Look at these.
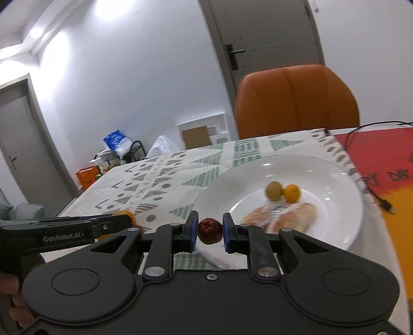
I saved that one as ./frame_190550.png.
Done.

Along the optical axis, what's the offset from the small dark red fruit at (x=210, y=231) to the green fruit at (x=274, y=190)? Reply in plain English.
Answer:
Depth-wise, the green fruit at (x=274, y=190) exceeds the small dark red fruit at (x=210, y=231) by 0.12 m.
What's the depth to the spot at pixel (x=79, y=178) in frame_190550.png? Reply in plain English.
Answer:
The estimated depth of the spot at pixel (x=79, y=178) in frame_190550.png from the camera is 2.25 m.
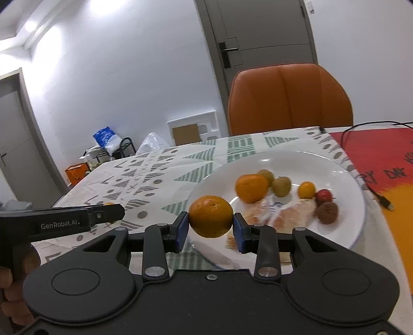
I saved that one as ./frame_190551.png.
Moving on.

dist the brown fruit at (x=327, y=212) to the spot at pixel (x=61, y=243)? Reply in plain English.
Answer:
The distance separating the brown fruit at (x=327, y=212) and the spot at pixel (x=61, y=243) is roughly 0.42 m.
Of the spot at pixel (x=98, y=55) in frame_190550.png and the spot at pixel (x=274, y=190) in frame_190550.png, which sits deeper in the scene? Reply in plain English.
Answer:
Of the spot at pixel (x=98, y=55) in frame_190550.png and the spot at pixel (x=274, y=190) in frame_190550.png, the more remote from the camera is the spot at pixel (x=98, y=55) in frame_190550.png.
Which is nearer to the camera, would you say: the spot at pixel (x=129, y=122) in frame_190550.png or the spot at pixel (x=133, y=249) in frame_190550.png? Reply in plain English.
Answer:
The nearer to the camera, of the spot at pixel (x=129, y=122) in frame_190550.png and the spot at pixel (x=133, y=249) in frame_190550.png, is the spot at pixel (x=133, y=249) in frame_190550.png.
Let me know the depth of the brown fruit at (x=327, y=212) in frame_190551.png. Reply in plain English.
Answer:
Looking through the camera, the brown fruit at (x=327, y=212) in frame_190551.png is about 0.17 m away.
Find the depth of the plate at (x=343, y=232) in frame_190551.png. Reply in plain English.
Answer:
From the lens, the plate at (x=343, y=232) in frame_190551.png is about 0.15 m away.
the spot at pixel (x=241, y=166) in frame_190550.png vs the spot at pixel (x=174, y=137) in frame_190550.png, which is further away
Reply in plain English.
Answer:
For the spot at pixel (x=241, y=166) in frame_190550.png versus the spot at pixel (x=174, y=137) in frame_190550.png, the deeper object is the spot at pixel (x=174, y=137) in frame_190550.png.
